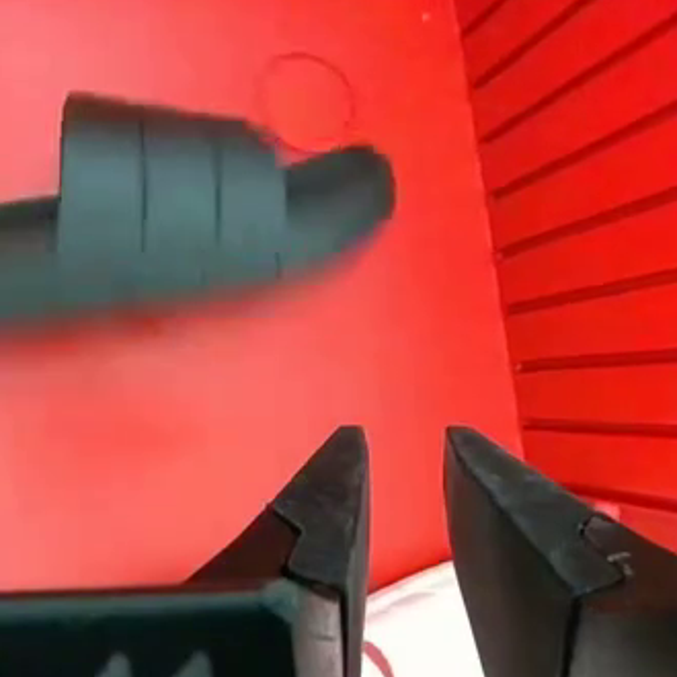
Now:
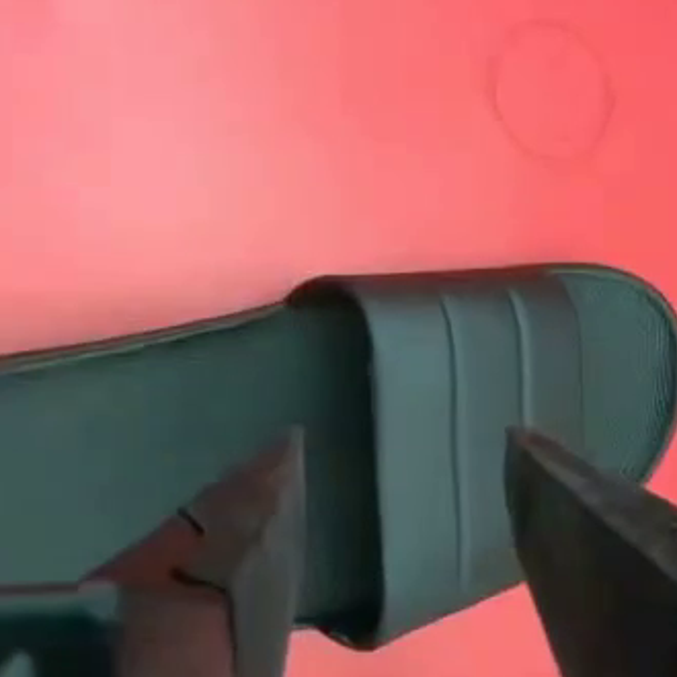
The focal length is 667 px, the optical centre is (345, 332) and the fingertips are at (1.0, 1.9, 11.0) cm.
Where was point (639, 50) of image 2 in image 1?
[378, 75]
